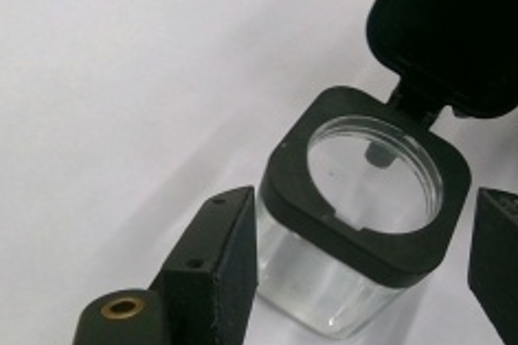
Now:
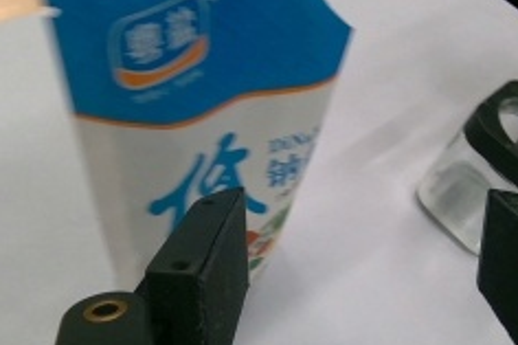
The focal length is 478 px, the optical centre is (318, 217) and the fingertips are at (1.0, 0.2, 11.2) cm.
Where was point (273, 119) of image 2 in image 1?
out of view
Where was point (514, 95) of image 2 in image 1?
[331, 117]
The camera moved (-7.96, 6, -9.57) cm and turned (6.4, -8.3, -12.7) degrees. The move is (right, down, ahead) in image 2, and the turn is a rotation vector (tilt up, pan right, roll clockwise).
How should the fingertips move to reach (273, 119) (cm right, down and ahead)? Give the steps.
Match in image 1: out of view, so can't triangulate
Depth by eye ≈ 15.1 cm
Right of the camera = (x − centre x) × depth ÷ focal length = (273 − 318) × 15.1 ÷ 478 = -1.4 cm
Down from the camera = (y − centre y) × depth ÷ focal length = (119 − 217) × 15.1 ÷ 478 = -3.1 cm
From the fingertips = (right, down, depth) − fingertips = (-1.4, -3.1, 15.1) − (1.0, 0.2, 11.2) = (-2.4, -3.3, 3.9) cm
Would the fingertips close on that exact spot? no
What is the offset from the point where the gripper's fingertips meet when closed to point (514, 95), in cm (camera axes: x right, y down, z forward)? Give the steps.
Match in image 1: (331, 117)
Lens distortion: small
Corrected for the turn = (331, 117) rotated by (-6.4, 8.3, 12.7) degrees = (416, 183)
Parallax in x = 416 − 514 = -98 px
Pixels from centre = 416 − 318 = 98 px
Depth = (focal length × move right − pixels from centre × move ahead) ÷ parallax = (478 × (-7.96) − 98 × (-9.57)) ÷ (-98) = (-3804.88 − (-937.86)) ÷ (-98) = -2867.02 ÷ (-98) = 29.3 cm
Right of the camera = (x − centre x) × depth ÷ focal length = (514 − 318) × 29.3 ÷ 478 = 12.0 cm
Down from the camera = (y − centre y) × depth ÷ focal length = (95 − 217) × 29.3 ÷ 478 = -7.5 cm
From the fingertips = (right, down, depth) − fingertips = (12.0, -7.5, 29.3) − (1.0, 0.2, 11.2) = (11.0, -7.7, 18.1) cm
Would the fingertips close on that exact spot? no
